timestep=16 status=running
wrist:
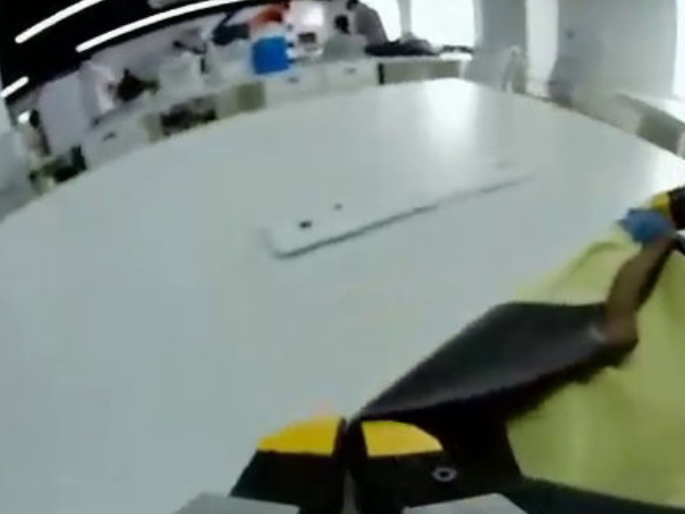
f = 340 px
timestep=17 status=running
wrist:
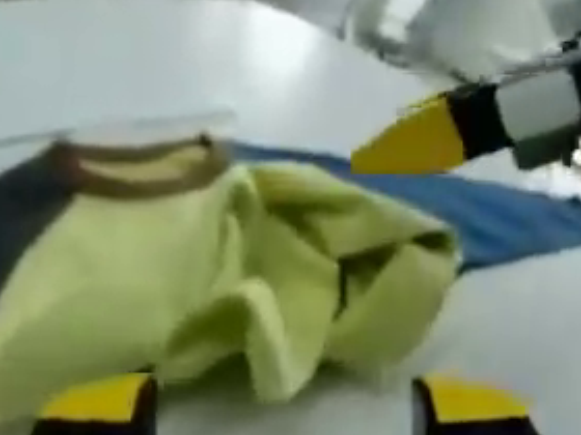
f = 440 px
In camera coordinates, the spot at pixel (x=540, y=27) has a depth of 370cm.
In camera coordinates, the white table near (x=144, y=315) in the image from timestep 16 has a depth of 19cm.
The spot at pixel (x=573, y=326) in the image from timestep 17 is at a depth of 27cm.
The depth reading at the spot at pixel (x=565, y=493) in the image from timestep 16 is 5cm.
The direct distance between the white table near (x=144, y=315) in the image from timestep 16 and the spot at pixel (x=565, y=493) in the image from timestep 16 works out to 23cm.
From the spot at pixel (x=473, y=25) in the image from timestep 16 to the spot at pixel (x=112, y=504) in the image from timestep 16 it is 560cm.
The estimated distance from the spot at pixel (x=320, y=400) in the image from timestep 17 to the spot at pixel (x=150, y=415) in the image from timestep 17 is 11cm.
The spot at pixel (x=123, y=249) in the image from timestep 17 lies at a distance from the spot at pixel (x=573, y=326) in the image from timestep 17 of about 31cm.
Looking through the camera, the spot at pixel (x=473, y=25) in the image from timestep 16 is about 387cm away.
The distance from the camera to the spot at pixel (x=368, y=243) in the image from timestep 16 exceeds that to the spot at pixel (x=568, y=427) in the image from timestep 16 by 14cm.
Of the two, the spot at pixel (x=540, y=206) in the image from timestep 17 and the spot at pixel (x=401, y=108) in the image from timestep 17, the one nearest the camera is the spot at pixel (x=540, y=206) in the image from timestep 17.
